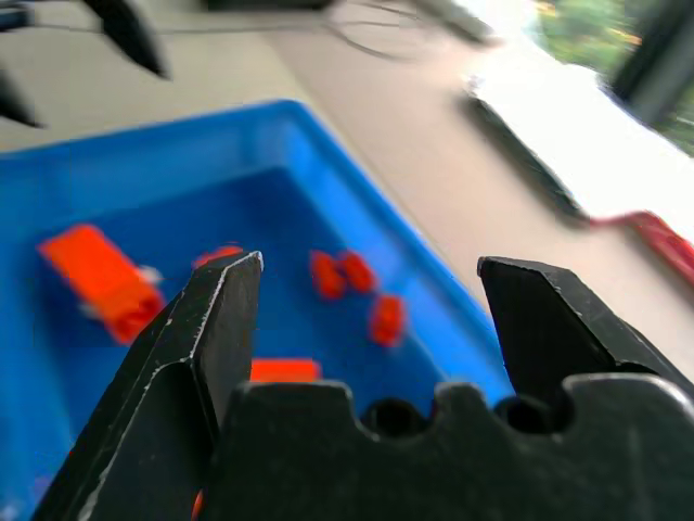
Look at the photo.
[request] Quick one: the spot at pixel 394,136 or the spot at pixel 682,384, which is farther out from the camera?
[reply] Looks like the spot at pixel 394,136.
[request] hey which is further back, the spot at pixel 418,274 or the spot at pixel 438,110
[reply] I think the spot at pixel 438,110.
[request] Would you say the spot at pixel 440,348 or the spot at pixel 267,136 is farther from the camera?
[reply] The spot at pixel 267,136 is further away.
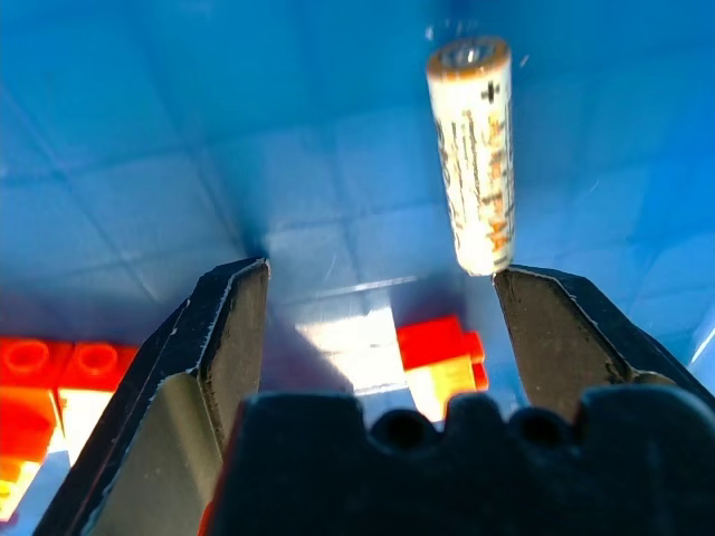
[request] Quick one: the spot at pixel 599,318 or the spot at pixel 332,208, which is farther out from the camera?
[reply] Looks like the spot at pixel 332,208.
[request] hey which is further back, the spot at pixel 291,199 or the spot at pixel 55,98
[reply] I think the spot at pixel 291,199.
